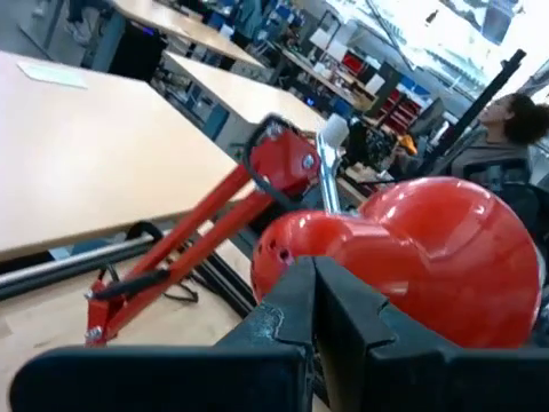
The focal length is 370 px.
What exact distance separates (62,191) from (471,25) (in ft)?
17.810

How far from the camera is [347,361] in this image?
0.232 ft

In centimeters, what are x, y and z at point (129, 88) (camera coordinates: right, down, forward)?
(-56.2, -45.6, 145.0)

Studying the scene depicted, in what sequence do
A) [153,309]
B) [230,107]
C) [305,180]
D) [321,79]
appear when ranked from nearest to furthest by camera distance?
[305,180] < [153,309] < [230,107] < [321,79]

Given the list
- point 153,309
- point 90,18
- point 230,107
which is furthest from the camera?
point 90,18

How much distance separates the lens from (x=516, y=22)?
13.628ft

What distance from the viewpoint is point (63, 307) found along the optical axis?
57.9cm

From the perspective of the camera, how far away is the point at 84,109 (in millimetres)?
1106

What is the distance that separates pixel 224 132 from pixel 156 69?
1409 mm

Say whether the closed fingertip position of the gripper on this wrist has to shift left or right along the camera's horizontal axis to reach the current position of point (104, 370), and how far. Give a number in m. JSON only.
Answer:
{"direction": "left", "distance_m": 0.028}

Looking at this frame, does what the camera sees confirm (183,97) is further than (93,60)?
Yes

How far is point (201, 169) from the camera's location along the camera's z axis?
4.048 ft

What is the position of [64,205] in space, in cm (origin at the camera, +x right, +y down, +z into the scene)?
(-41.5, -0.1, 73.7)

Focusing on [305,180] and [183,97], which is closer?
[305,180]

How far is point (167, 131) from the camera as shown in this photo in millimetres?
1330

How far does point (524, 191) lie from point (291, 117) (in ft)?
9.021

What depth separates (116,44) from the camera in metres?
2.901

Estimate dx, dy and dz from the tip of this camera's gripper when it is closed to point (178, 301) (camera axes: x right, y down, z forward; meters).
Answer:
(-0.199, 0.167, 0.616)

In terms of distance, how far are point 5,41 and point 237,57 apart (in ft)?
6.123

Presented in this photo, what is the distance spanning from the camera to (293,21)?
17.051 ft

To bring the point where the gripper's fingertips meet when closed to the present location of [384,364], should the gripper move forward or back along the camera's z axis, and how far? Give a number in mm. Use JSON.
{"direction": "back", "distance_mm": 57}

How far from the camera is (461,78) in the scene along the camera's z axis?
479.8 cm

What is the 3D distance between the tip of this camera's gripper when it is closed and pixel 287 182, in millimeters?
103

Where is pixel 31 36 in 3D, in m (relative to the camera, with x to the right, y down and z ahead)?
(-2.144, -1.500, 3.292)

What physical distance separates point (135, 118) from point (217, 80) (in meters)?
1.388

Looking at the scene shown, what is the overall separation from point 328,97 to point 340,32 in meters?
1.147

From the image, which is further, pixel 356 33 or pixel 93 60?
pixel 356 33
